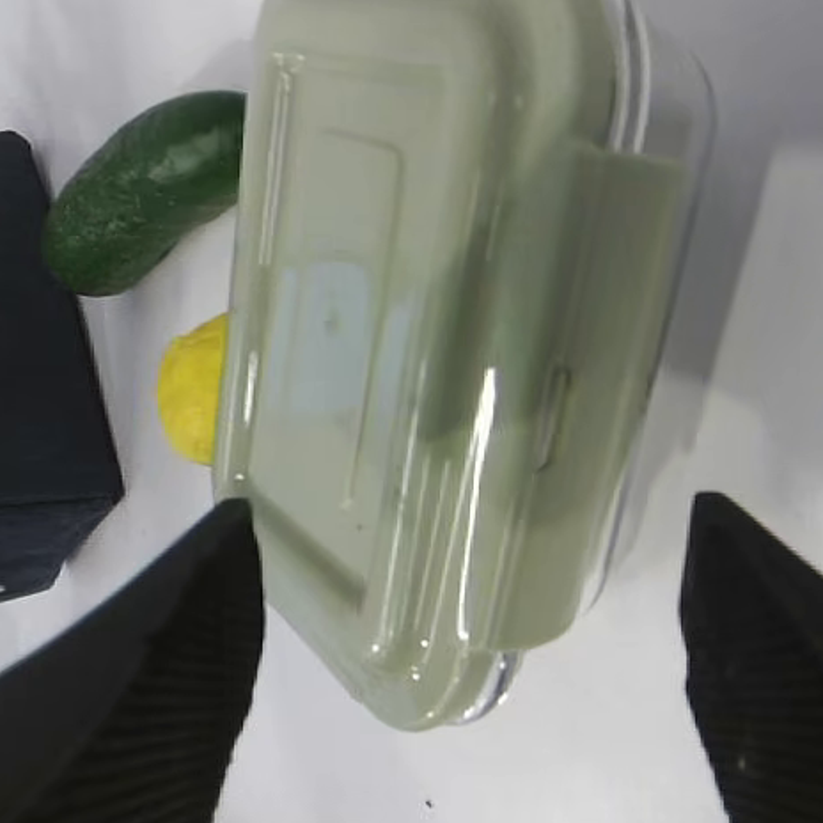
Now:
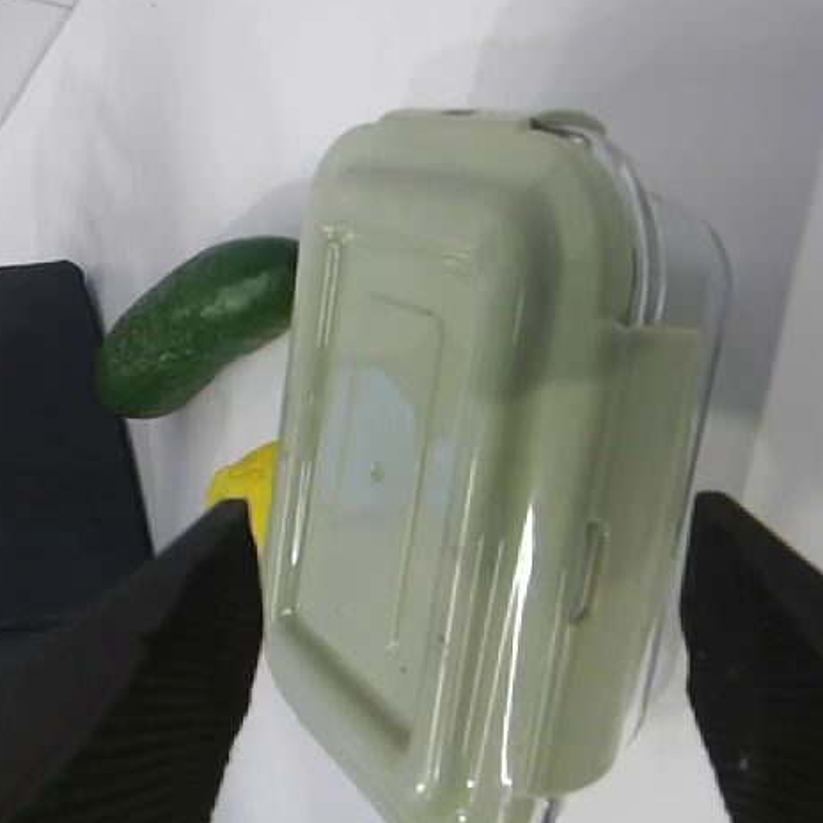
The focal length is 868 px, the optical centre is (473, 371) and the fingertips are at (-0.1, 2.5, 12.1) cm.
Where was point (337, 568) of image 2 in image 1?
[291, 430]
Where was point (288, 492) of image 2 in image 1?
[239, 351]
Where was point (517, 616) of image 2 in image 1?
[476, 465]
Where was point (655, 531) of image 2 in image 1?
[624, 381]
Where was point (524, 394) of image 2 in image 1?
[488, 226]
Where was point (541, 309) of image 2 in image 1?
[510, 129]
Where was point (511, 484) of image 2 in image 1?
[473, 325]
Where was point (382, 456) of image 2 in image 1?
[337, 305]
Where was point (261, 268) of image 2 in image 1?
[212, 124]
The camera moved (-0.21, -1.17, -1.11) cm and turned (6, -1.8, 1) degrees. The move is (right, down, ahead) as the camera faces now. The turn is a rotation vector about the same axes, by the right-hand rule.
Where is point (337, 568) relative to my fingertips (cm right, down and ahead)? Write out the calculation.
In image 1: (291, 430)
Lens distortion: small
Corrected for the turn = (291, 430) rotated by (-6, 1.8, -1) degrees = (319, 525)
Disparity in y = 525 − 568 = -43 px
Pixels from centre = 525 − 371 = 154 px
Depth = (focal length × move down − pixels from centre × move ahead) / disparity = (868 × (-1.17) − 154 × (-1.11)) / (-43) = (-1015.56 − (-170.94)) / (-43) = -844.62 / (-43) = 19.6 cm
Right of the camera = (x − centre x) × depth / focal length = (337 − 473) × 19.6 / 868 = -3.1 cm
Down from the camera = (y − centre y) × depth / focal length = (568 − 371) × 19.6 / 868 = 4.4 cm
From the fingertips = (right, down, depth) − fingertips = (-3.1, 4.4, 19.6) − (-0.1, 2.5, 12.1) = (-3.0, 1.9, 7.5) cm
Between the fingers? no
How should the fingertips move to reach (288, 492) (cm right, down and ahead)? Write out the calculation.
In image 1: (239, 351)
Lens distortion: small
Corrected for the turn = (239, 351) rotated by (-6, 1.8, -1) degrees = (268, 446)
Disparity in y = 446 − 492 = -46 px
Pixels from centre = 446 − 371 = 75 px
Depth = (focal length × move down − pixels from centre × move ahead) / disparity = (868 × (-1.17) − 75 × (-1.11)) / (-46) = (-1015.56 − (-83.25)) / (-46) = -932.31 / (-46) = 20.3 cm
Right of the camera = (x − centre x) × depth / focal length = (288 − 473) × 20.3 / 868 = -4.3 cm
Down from the camera = (y − centre y) × depth / focal length = (492 − 371) × 20.3 / 868 = 2.8 cm
From the fingertips = (right, down, depth) − fingertips = (-4.3, 2.8, 20.3) − (-0.1, 2.5, 12.1) = (-4.2, 0.3, 8.2) cm
Between the fingers? no
